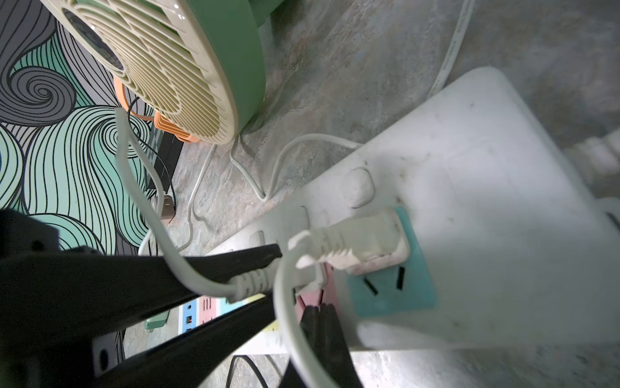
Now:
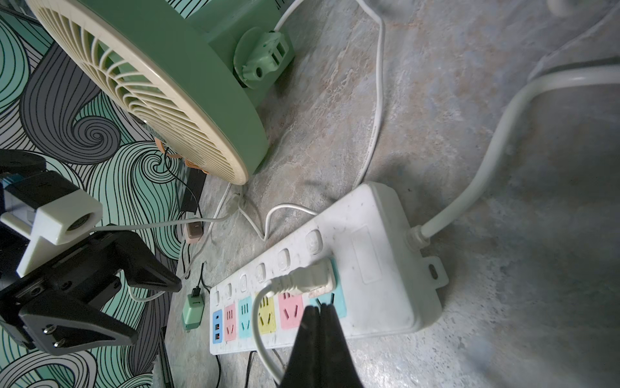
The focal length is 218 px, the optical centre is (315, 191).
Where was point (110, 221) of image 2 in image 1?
[58, 199]
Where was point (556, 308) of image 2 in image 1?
out of view
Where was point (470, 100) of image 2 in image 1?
out of view
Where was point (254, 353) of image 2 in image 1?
[237, 359]
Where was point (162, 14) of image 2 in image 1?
out of view
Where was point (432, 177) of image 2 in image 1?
[560, 76]
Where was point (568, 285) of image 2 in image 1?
out of view
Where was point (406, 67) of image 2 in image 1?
out of view
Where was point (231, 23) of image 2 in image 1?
out of view
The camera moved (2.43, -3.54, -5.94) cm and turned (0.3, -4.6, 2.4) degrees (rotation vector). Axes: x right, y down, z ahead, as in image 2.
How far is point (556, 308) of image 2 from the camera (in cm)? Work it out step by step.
In image 1: out of view, so can't triangulate
Depth by eye ≈ 9.1 cm
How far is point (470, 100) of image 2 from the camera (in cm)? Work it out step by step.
In image 1: out of view, so can't triangulate
Depth by eye ≈ 12.4 cm
